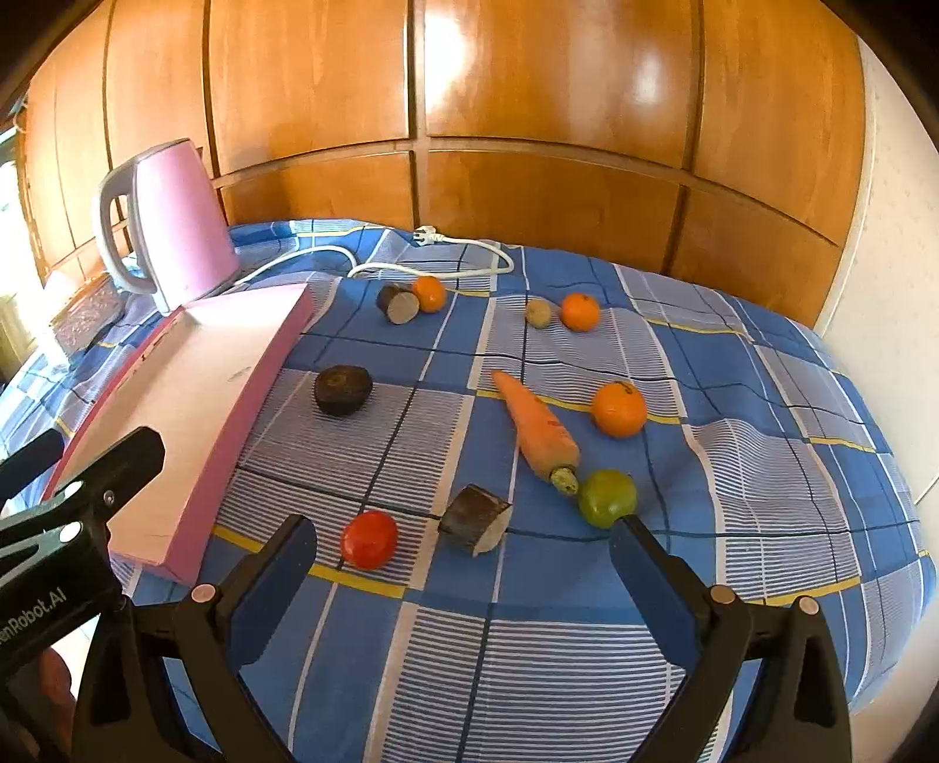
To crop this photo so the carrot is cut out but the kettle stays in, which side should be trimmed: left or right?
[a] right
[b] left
a
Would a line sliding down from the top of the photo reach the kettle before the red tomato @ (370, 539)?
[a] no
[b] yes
b
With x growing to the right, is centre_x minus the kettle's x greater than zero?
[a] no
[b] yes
b
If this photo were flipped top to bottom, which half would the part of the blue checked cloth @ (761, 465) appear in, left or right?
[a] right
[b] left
a
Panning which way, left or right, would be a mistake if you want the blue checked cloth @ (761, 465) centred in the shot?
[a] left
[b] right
a
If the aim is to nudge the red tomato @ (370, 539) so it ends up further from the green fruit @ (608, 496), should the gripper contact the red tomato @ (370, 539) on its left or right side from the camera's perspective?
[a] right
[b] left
a
